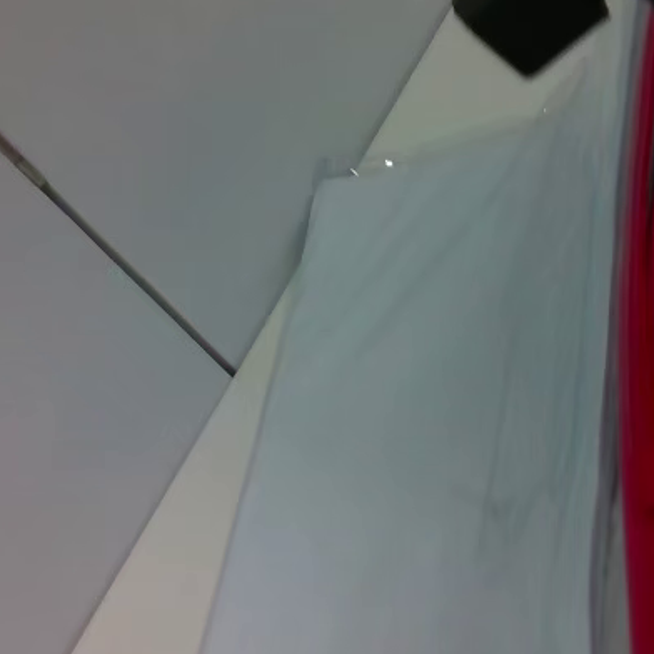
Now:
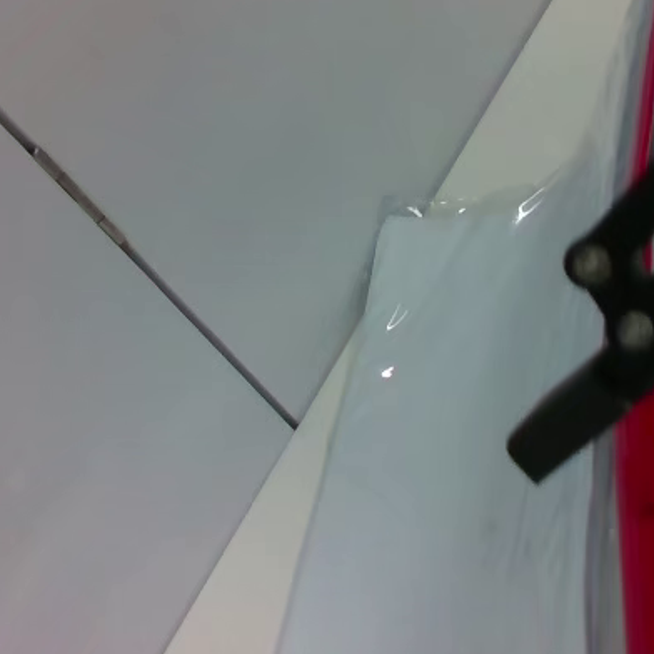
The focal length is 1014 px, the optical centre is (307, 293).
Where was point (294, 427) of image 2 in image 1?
[232, 374]
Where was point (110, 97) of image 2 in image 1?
[25, 32]
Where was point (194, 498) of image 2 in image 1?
[128, 447]
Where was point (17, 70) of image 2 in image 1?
out of view
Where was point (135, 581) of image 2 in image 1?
[67, 532]
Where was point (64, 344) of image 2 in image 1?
out of view
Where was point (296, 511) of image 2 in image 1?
[232, 458]
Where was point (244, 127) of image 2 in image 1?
[171, 66]
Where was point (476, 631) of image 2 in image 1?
[406, 570]
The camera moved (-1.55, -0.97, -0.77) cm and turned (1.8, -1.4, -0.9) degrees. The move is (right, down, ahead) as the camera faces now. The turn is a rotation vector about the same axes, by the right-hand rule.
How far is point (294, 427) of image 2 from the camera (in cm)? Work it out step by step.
Same point in image 1: (232, 374)
Lens distortion: small
Without the rotation = (232, 374) rotated by (-1.8, 1.4, 0.9) degrees = (255, 405)
Disparity in x = 255 - 294 = -39 px
Pixels from centre = 255 - 307 = -52 px
Depth = (focal length * move right - pixels from centre * move ahead) / disparity = (1014 * (-1.55) - (-52) * (-0.77)) / (-39) = (-1571.7 - 40.04) / (-39) = -1611.74 / (-39) = 41.3 cm
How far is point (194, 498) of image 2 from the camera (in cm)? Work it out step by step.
Same point in image 1: (128, 447)
Lens distortion: small
Without the rotation = (128, 447) rotated by (-1.8, 1.4, 0.9) degrees = (150, 476)
Disparity in x = 150 - 194 = -44 px
Pixels from centre = 150 - 307 = -157 px
Depth = (focal length * move right - pixels from centre * move ahead) / disparity = (1014 * (-1.55) - (-157) * (-0.77)) / (-44) = (-1571.7 - 120.89) / (-44) = -1692.59 / (-44) = 38.5 cm
